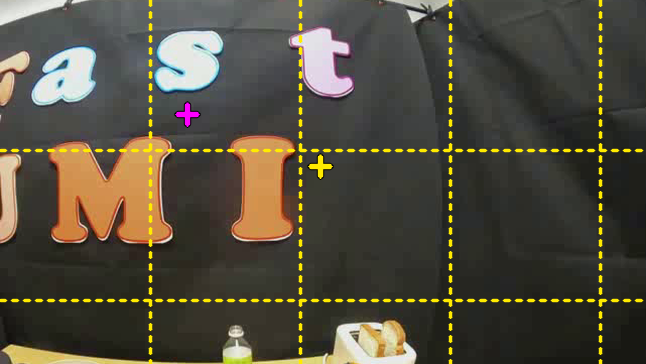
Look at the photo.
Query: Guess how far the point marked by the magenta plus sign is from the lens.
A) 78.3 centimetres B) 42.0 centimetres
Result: A)
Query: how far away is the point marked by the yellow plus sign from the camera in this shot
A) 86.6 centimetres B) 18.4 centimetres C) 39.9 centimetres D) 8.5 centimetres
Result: A)
